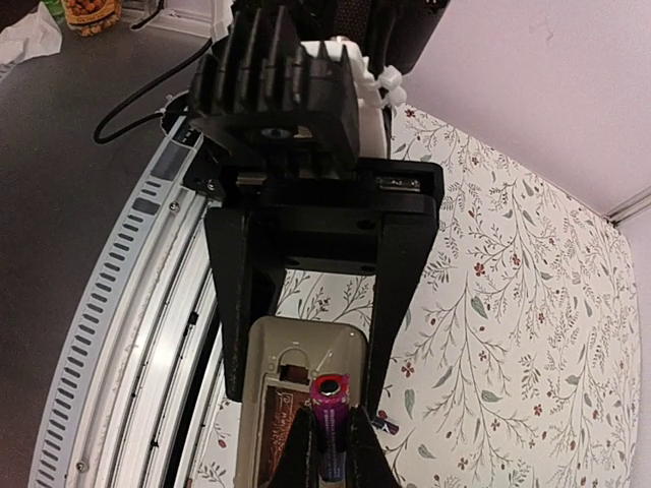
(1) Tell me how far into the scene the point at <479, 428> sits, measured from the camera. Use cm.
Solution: ~32.8 cm
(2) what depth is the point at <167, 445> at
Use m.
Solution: ~0.248 m
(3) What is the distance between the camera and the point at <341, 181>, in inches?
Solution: ~5.3 in
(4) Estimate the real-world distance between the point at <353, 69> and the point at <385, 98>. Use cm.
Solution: ~2.2 cm
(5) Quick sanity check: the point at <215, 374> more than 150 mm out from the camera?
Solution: yep
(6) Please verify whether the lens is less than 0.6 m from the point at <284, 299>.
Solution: yep
